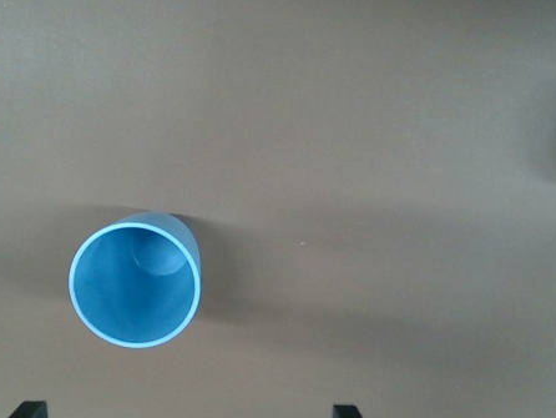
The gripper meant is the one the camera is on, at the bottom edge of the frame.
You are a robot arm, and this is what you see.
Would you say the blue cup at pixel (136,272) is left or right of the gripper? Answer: left
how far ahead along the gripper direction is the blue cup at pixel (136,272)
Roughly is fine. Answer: 22 cm
